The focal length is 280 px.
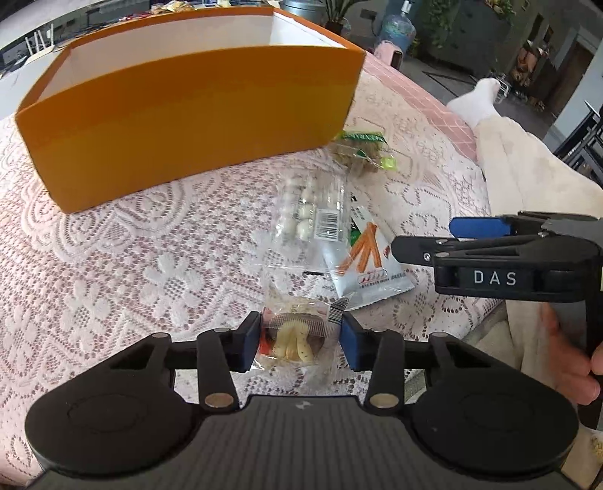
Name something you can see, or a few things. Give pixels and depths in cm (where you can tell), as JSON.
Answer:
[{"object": "green-labelled packet", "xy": [361, 150], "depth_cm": 23.0}, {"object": "open orange box", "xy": [188, 112], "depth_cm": 17.9}, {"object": "small clear snack packet", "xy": [296, 335]}]

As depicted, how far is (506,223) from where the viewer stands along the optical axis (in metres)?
0.175

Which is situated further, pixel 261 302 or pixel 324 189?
pixel 324 189

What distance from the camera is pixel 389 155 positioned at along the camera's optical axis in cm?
23.1

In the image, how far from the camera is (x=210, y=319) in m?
0.173

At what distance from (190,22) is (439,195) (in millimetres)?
378

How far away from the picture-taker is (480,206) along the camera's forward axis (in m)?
0.293

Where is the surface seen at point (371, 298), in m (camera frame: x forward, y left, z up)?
(0.195, -0.048, -0.033)

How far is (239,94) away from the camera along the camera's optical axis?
0.187 m

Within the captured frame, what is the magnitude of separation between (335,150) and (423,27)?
2.732 meters

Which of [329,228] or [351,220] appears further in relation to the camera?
[351,220]

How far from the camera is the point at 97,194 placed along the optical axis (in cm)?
18.8

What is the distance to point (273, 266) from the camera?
20.2cm

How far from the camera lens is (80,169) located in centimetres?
16.0

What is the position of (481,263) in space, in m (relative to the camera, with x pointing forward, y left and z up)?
(0.116, -0.086, -0.005)

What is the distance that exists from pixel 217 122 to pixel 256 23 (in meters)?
0.233

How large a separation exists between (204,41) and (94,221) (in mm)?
277

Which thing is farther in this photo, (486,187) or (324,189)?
(486,187)
